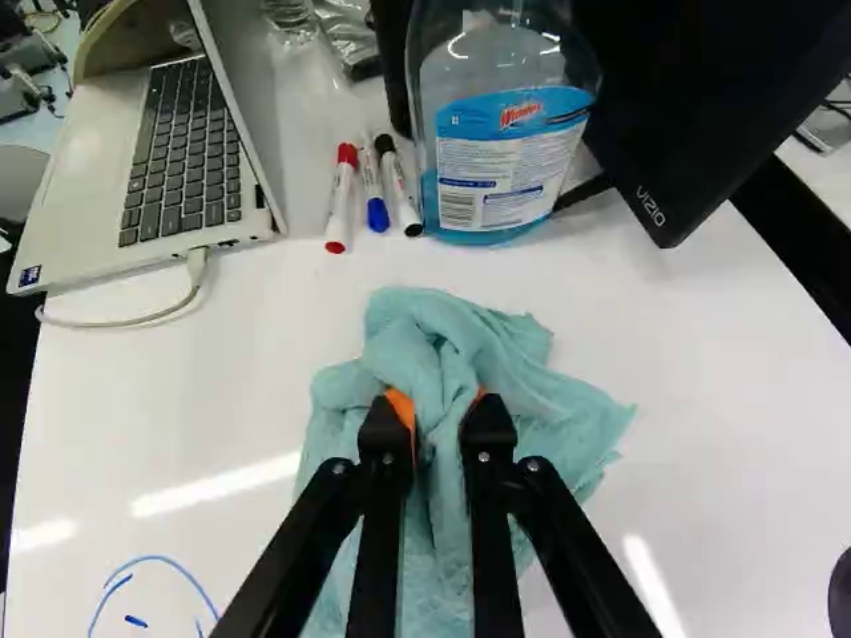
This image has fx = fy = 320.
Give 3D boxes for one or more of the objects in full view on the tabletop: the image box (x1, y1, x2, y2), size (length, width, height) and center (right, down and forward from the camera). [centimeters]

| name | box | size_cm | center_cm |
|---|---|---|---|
| whiteboard marker | [324, 142, 358, 254] | [11.6, 1.7, 1.5] | [-7.2, -10.8, 29.1] |

